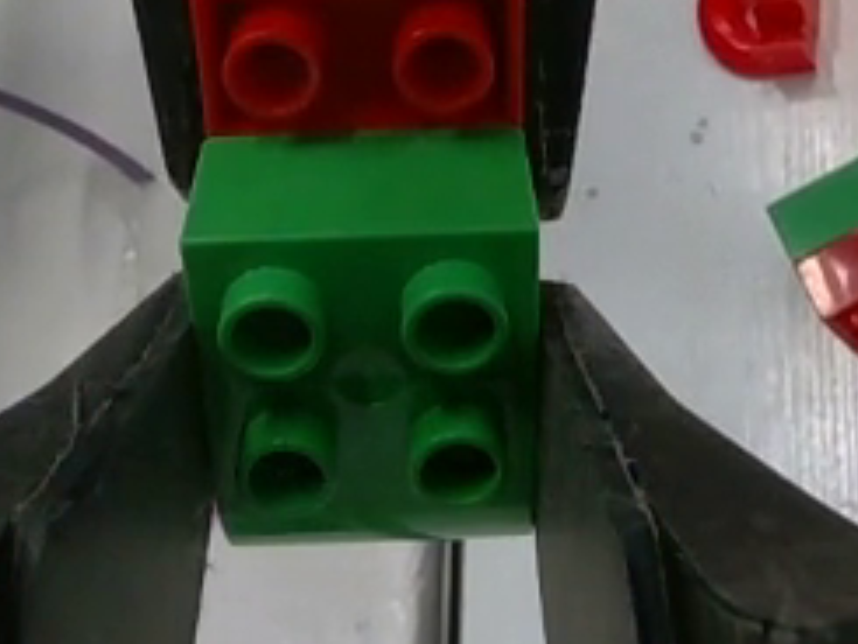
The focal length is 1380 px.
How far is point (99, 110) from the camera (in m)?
0.620
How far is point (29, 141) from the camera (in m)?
0.638
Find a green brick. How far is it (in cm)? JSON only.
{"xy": [355, 267], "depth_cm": 12.3}
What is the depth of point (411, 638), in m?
0.423
